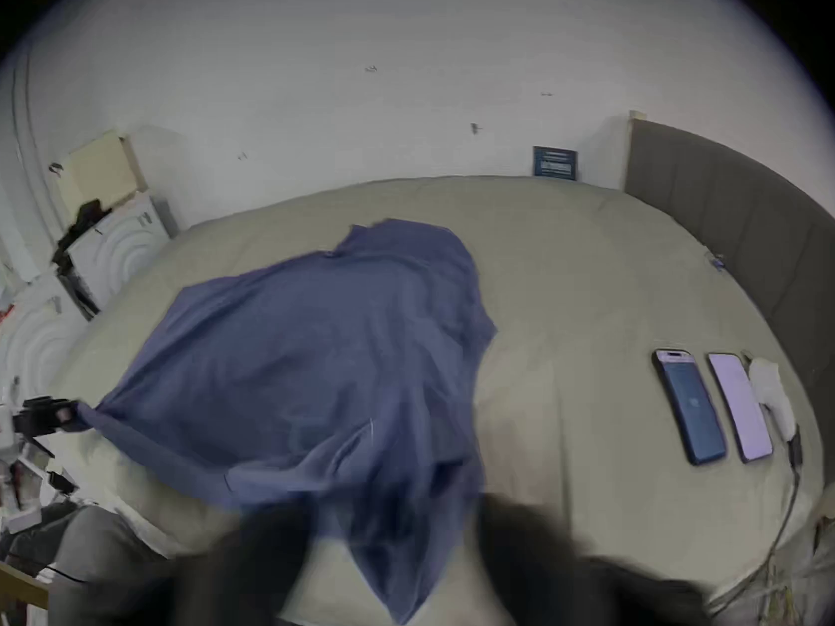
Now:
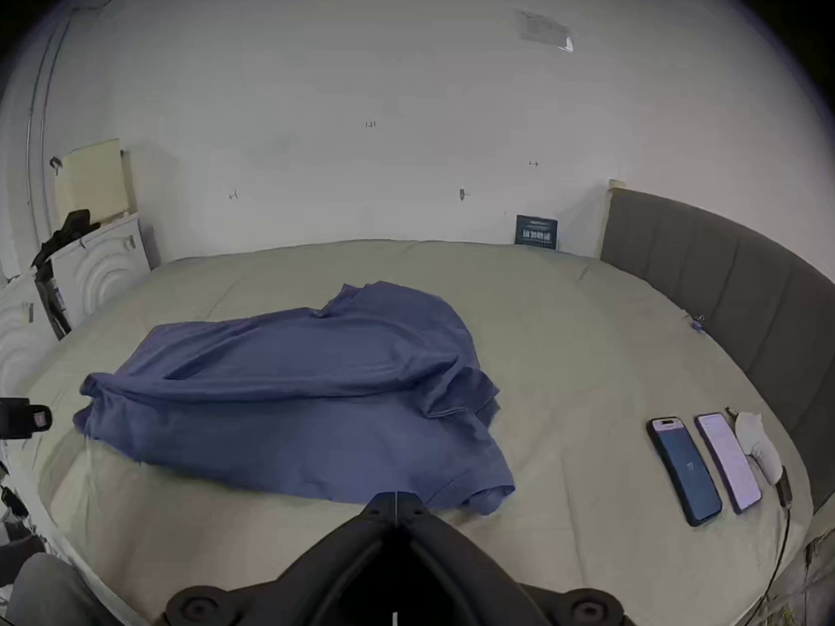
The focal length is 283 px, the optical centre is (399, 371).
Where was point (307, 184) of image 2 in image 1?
[314, 134]
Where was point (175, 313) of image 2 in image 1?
[198, 275]
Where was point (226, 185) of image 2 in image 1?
[232, 147]
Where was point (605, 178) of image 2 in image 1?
[624, 109]
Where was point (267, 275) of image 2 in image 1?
[283, 227]
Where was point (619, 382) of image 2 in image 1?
[626, 313]
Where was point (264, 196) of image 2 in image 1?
[272, 151]
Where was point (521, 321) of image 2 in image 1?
[529, 252]
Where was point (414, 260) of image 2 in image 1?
[426, 198]
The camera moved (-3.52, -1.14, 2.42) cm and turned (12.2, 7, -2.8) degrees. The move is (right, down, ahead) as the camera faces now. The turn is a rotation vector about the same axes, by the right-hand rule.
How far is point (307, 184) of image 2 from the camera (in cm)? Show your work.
Match in image 1: (314, 134)
Lens distortion: too large to triangulate
Depth by eye ≈ 92.6 cm
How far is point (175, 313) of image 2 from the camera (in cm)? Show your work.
Match in image 1: (198, 275)
Lens distortion: too large to triangulate
Depth by eye ≈ 53.8 cm
